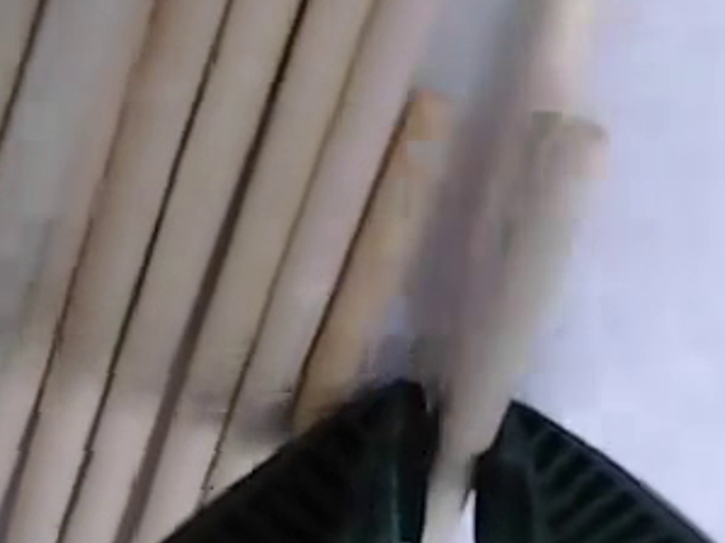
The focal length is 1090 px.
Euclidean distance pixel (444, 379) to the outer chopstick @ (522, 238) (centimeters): 2.1
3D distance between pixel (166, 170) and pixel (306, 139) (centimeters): 1.4
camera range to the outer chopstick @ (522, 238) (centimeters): 10.5
